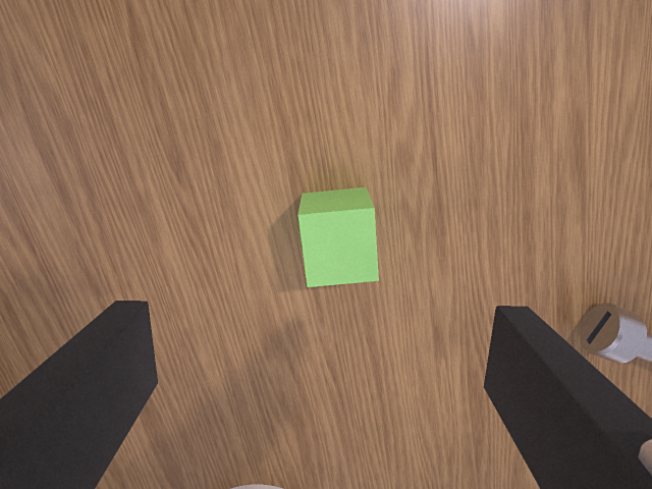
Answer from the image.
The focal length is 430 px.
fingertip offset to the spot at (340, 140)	right: 0.9 cm / up: 3.8 cm / forward: 13.3 cm
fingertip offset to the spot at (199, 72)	left: 6.0 cm / up: 7.0 cm / forward: 13.2 cm
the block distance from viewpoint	19.5 cm
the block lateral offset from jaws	right: 0.7 cm
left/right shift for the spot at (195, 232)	left: 7.0 cm
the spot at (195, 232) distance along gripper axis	13.5 cm
